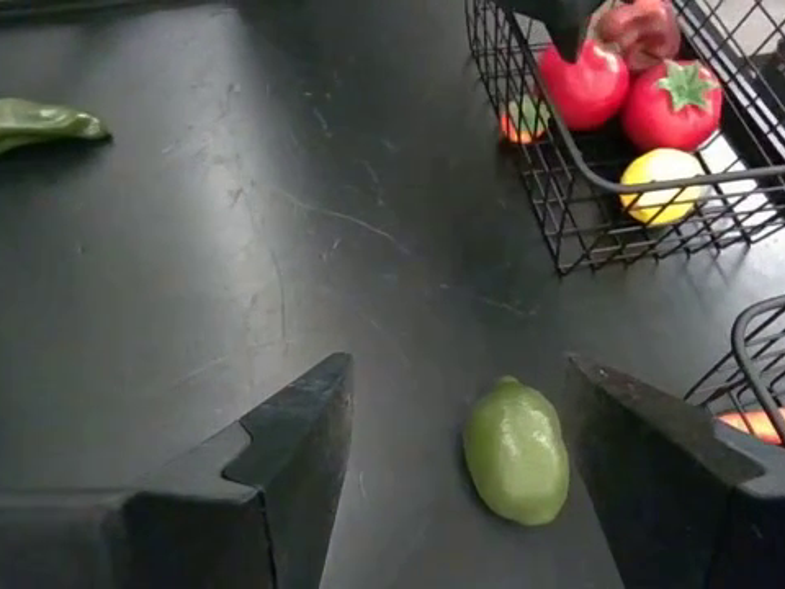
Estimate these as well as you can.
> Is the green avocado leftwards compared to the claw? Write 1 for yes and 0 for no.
0
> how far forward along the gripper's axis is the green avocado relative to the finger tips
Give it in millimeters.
128 mm
